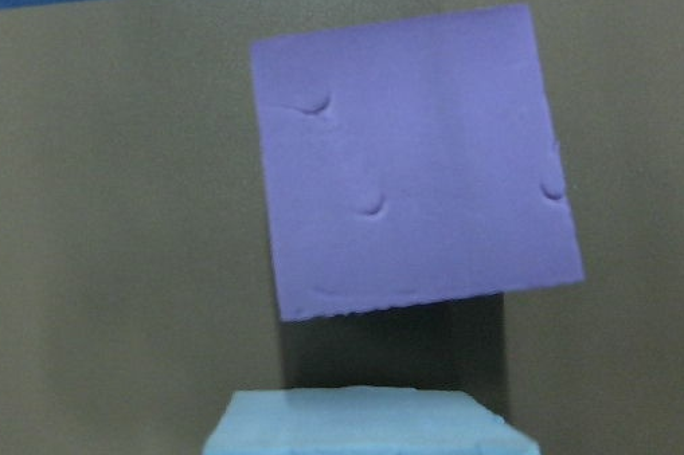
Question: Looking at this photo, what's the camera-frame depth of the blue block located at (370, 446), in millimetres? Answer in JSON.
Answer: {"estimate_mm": 119}

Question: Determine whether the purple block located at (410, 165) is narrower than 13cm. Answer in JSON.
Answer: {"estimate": true}

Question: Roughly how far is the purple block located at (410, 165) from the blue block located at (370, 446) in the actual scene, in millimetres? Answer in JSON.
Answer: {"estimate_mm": 55}

